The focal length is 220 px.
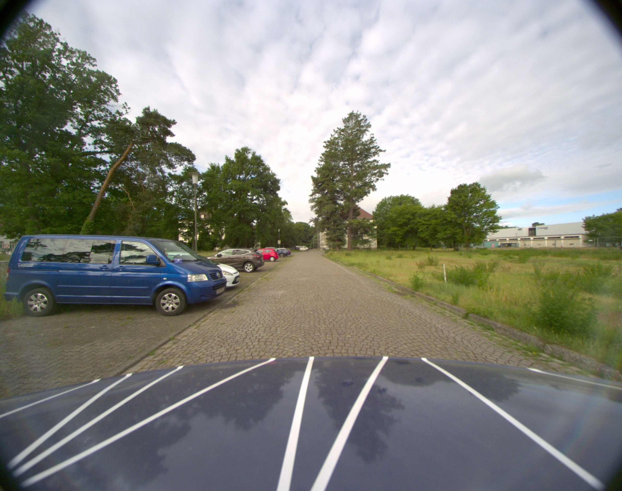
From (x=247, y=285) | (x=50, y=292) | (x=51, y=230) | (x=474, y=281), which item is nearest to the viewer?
(x=50, y=292)

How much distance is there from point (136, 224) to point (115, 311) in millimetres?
28929

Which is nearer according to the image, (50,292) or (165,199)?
(50,292)

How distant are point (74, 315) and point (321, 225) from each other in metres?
42.7

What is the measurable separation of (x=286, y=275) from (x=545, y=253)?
1200 inches

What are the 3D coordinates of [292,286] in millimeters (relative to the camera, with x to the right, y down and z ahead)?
(-854, 1655, 9433)

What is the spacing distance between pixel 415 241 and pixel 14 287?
53903mm

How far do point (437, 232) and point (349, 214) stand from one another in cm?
1871

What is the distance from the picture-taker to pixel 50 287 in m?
5.03

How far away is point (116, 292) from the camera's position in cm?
505

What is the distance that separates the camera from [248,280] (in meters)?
11.5

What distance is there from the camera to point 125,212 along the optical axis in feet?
94.0

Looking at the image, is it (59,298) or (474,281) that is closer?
(59,298)

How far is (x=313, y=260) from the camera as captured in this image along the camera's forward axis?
2487cm

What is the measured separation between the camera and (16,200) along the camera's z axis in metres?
23.7

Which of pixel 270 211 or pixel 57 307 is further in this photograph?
pixel 270 211

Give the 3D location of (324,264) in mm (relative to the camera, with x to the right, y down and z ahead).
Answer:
(1065, 1451, 19552)

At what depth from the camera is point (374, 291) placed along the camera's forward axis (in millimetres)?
8024

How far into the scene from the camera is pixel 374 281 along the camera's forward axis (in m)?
10.6

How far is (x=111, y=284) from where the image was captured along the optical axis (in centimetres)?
506

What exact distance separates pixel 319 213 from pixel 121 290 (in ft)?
143

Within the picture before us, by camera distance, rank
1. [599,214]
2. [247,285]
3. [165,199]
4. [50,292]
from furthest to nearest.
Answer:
[599,214] → [165,199] → [247,285] → [50,292]

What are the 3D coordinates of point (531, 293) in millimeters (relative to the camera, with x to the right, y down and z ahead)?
(6737, 1385, 6711)
